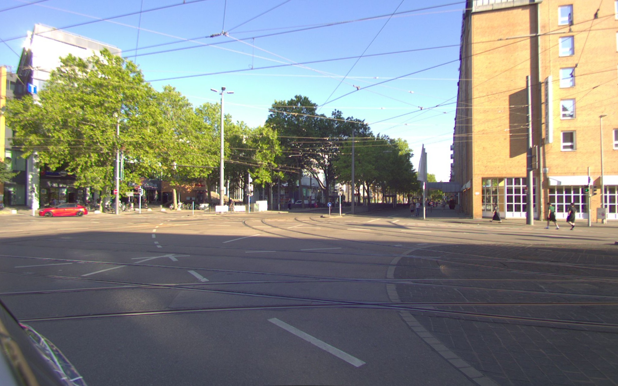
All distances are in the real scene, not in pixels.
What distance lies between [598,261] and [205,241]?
1247 cm

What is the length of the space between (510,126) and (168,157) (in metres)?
48.3

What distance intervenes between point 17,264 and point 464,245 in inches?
527

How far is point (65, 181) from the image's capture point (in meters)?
59.4

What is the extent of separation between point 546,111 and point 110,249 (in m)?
34.2

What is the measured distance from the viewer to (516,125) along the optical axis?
96.7 feet

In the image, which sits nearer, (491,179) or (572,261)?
(572,261)

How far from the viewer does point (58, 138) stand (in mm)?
40853

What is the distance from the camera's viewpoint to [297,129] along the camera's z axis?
55149mm

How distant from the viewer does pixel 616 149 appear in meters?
27.3

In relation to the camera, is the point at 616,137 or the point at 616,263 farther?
the point at 616,137

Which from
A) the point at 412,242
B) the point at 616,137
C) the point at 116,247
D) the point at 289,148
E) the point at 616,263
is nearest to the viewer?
the point at 616,263

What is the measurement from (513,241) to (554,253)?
11.7 ft

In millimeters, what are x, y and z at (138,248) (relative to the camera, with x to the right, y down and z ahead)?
(-5524, 1826, 10707)

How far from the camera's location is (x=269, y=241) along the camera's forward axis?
41.1ft

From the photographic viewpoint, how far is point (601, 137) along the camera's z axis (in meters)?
27.5

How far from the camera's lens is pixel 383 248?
10.9 metres

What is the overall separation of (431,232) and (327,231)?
5715 mm

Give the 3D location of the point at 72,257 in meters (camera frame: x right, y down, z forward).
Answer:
(-6.31, 1.74, 8.73)

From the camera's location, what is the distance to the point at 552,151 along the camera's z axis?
1122 inches

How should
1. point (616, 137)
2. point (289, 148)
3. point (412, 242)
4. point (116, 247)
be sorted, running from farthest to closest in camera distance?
point (289, 148) → point (616, 137) → point (412, 242) → point (116, 247)

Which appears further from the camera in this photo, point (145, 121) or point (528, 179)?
point (145, 121)

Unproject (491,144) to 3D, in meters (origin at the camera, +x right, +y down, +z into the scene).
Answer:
(17.52, -4.32, 29.95)
